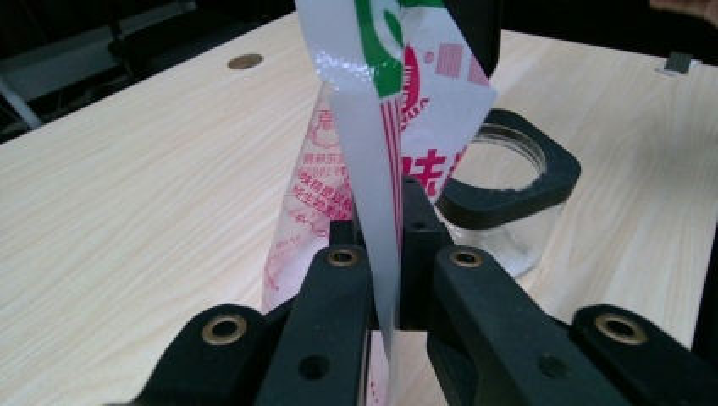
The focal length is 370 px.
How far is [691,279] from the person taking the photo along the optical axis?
0.224 metres

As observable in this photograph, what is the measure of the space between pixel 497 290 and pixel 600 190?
0.891 feet

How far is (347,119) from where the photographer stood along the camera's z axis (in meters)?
0.061

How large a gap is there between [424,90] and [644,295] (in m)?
0.202

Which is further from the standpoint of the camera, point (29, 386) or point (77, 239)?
point (77, 239)

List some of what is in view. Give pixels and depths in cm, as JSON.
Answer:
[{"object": "packet", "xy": [381, 127], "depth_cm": 6.3}]

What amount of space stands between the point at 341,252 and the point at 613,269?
0.751 feet

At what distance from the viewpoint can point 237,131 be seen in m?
0.382

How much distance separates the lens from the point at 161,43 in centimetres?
108.5

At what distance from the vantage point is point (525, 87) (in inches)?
15.63

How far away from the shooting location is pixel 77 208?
0.317 metres

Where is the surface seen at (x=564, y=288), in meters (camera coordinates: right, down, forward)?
(0.128, 0.053, 0.227)

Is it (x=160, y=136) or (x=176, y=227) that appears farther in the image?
(x=160, y=136)

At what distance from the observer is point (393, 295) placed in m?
0.080

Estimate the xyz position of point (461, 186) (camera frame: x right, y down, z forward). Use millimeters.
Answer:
(51, -8, 181)

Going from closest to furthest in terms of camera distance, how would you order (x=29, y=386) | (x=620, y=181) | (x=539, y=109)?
(x=29, y=386)
(x=620, y=181)
(x=539, y=109)

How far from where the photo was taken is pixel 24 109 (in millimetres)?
1288

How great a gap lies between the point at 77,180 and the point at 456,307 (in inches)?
15.82
